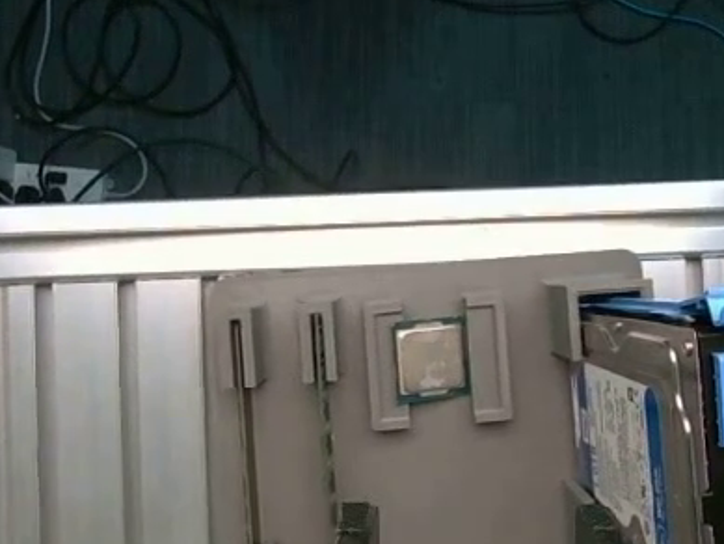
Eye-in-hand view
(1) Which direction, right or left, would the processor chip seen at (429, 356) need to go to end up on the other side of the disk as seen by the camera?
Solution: Right
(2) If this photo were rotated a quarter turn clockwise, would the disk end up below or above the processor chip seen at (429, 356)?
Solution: Below
